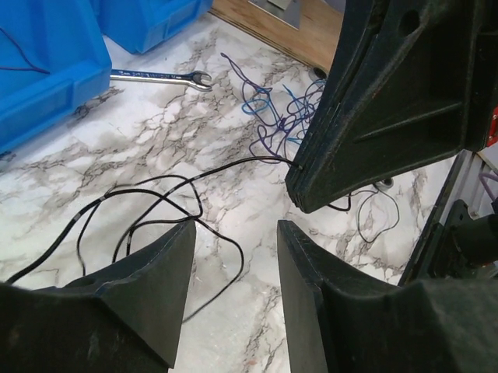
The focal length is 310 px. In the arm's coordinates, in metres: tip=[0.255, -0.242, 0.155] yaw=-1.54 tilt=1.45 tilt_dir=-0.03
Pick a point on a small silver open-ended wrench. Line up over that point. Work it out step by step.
Small silver open-ended wrench: pixel (198, 79)
Spot straight below the gripper: (172, 292)
Error right in the image ≈ -0.006 m (measured parallel to the ground, though from here the point appears right of the landing spot)
Error up in the image ≈ 0.251 m
Image right, in the arm's axes = (cos(yaw), sin(yaw)) = (cos(-1.54), sin(-1.54)) = (0.031, -1.000)
Image up, in the arm's axes = (-sin(yaw), cos(yaw)) = (1.000, 0.031)
Move = error right * image right + error up * image up = -0.006 * (0.031, -1.000) + 0.251 * (1.000, 0.031) = (0.251, 0.014) m
Target = tip + move = (0.255, -0.242) + (0.251, 0.014) = (0.506, -0.228) m
Length of the move = sqrt(0.251^2 + 0.014^2) = 0.251 m
Lined up before the move (within 0.02 m)? 0.251 >= 0.02, so no
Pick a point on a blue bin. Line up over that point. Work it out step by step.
Blue bin: pixel (57, 35)
Spot straight below the gripper: (172, 292)
Error right in the image ≈ -0.136 m
Error up in the image ≈ 0.182 m
Image right, in the arm's axes = (cos(yaw), sin(yaw)) = (cos(-1.54), sin(-1.54)) = (0.031, -1.000)
Image up, in the arm's axes = (-sin(yaw), cos(yaw)) = (1.000, 0.031)
Move = error right * image right + error up * image up = -0.136 * (0.031, -1.000) + 0.182 * (1.000, 0.031) = (0.178, 0.142) m
Target = tip + move = (0.255, -0.242) + (0.178, 0.142) = (0.433, -0.100) m
Length of the move = sqrt(0.178^2 + 0.142^2) = 0.228 m
Lined up before the move (within 0.02 m)? 0.228 >= 0.02, so no
